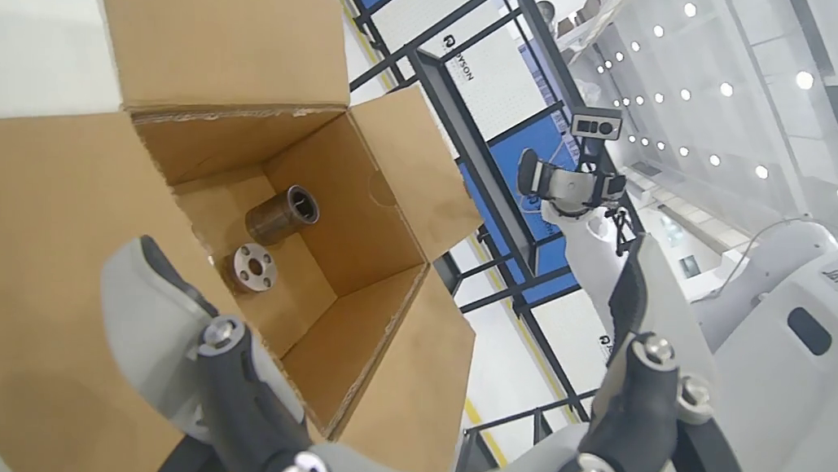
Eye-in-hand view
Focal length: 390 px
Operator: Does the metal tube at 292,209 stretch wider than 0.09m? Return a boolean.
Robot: False
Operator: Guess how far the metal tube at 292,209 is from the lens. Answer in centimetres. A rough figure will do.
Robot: ~46cm.
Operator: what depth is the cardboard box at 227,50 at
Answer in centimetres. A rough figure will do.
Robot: ~28cm.
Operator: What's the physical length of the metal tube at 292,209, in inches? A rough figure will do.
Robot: ~3in.
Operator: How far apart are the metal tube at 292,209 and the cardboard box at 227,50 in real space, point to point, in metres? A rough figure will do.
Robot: ~0.21m.
